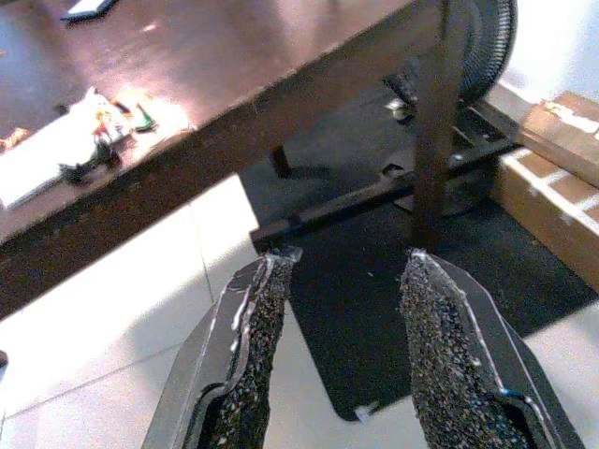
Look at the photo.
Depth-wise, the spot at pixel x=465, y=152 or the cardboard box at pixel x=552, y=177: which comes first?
The cardboard box at pixel x=552, y=177

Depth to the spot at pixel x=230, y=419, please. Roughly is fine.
6 cm

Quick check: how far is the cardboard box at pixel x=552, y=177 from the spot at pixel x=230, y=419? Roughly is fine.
101 cm

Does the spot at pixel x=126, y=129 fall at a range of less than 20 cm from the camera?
No

